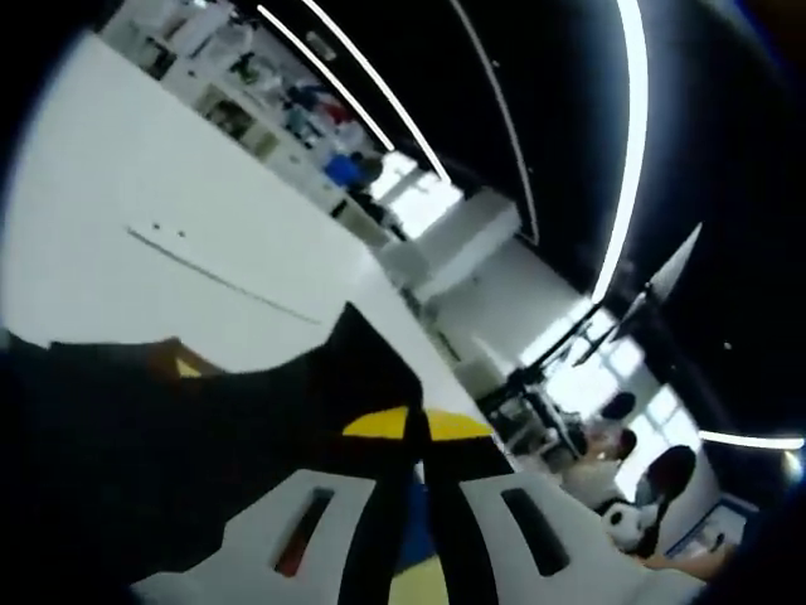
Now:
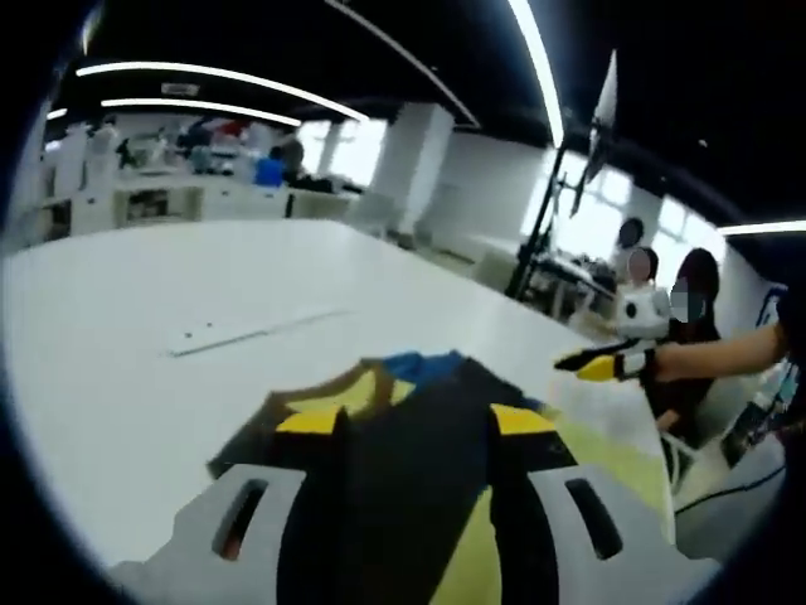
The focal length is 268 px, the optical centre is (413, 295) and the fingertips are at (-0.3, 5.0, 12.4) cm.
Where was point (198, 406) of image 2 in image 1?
[101, 289]
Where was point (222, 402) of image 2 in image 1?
[123, 306]
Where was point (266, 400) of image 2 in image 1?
[163, 342]
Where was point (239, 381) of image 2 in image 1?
[157, 303]
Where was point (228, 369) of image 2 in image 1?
[158, 285]
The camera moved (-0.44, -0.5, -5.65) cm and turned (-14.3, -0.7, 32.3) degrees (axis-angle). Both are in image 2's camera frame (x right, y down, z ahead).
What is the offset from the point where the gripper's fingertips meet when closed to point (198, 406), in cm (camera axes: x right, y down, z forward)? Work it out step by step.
Match in image 1: (101, 289)
Lens distortion: too large to triangulate
Depth by eye ~ 15.7 cm
Right of the camera ~ -18.3 cm
Down from the camera ~ 9.5 cm
From the fingertips = (right, down, depth) - fingertips = (-18.3, 9.5, 15.7) - (-0.3, 5.0, 12.4) = (-18.0, 4.5, 3.3) cm
Between the fingers? no
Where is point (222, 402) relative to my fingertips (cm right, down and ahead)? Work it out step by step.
Match in image 1: (123, 306)
Lens distortion: too large to triangulate
Depth by eye ~ 17.4 cm
Right of the camera ~ -16.6 cm
Down from the camera ~ 9.3 cm
From the fingertips = (right, down, depth) - fingertips = (-16.6, 9.3, 17.4) - (-0.3, 5.0, 12.4) = (-16.3, 4.3, 5.0) cm
Between the fingers? no
